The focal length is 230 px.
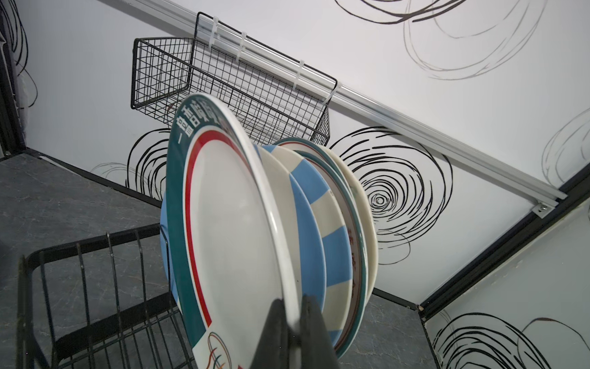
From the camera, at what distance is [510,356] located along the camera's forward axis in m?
0.488

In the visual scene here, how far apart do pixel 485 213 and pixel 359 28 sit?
48.0 cm

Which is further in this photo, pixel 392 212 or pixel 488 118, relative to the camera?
pixel 392 212

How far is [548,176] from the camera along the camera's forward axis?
475mm

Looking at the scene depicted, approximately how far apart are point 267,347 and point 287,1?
457 mm

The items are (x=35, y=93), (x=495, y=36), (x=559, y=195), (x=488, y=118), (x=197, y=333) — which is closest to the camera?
(x=197, y=333)

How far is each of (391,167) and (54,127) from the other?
0.827 meters

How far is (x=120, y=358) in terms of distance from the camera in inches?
13.93

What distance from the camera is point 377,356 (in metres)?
0.519

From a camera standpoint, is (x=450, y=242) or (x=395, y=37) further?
(x=450, y=242)

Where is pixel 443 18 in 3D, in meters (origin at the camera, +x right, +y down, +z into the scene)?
(0.241, -0.251, 0.366)

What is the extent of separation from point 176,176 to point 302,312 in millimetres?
169

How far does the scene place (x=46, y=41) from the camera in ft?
1.557

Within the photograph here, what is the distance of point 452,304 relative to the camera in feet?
2.117

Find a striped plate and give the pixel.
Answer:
[308,223]

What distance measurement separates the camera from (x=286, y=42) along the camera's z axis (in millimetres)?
409

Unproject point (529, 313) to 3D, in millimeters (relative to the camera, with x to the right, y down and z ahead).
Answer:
(486, 248, 482)

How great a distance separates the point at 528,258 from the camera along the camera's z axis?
20.34 inches
